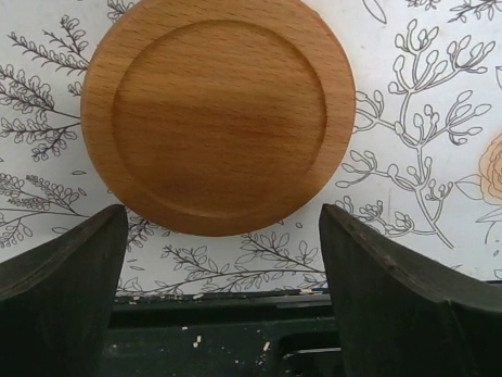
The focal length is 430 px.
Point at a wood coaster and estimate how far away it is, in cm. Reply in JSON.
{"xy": [218, 93], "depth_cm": 13.6}
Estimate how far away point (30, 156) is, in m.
0.148
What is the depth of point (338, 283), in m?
0.128
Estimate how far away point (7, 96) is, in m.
0.136
